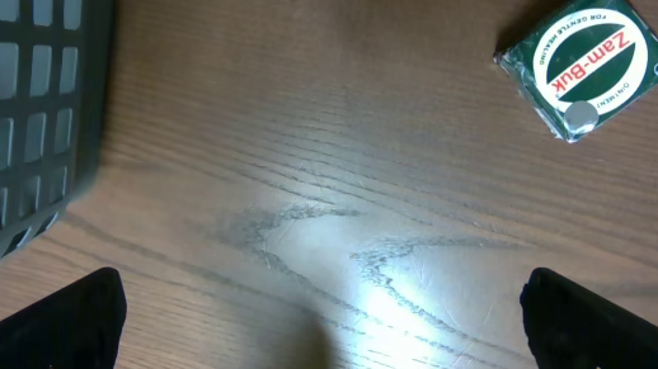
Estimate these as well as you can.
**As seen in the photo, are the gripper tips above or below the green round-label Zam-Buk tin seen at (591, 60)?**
In the photo, the gripper tips are below the green round-label Zam-Buk tin seen at (591, 60).

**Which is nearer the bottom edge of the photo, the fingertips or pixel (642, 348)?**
Pixel (642, 348) is closer to the bottom edge than the fingertips.

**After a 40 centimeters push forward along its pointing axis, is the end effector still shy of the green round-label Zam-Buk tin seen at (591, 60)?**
No

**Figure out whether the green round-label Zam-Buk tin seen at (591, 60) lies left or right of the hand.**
My answer: right.

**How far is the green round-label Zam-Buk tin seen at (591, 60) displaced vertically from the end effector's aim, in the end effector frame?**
Move 1.9 centimeters up.

